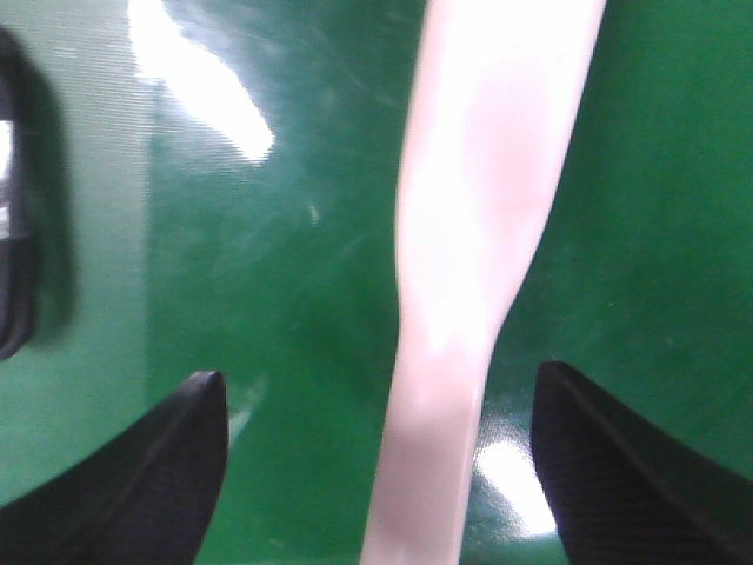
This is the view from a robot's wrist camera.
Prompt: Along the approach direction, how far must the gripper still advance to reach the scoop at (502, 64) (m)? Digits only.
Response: 0.041

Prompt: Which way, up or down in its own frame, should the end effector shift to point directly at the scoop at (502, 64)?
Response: up

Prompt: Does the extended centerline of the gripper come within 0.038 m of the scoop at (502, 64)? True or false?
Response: false

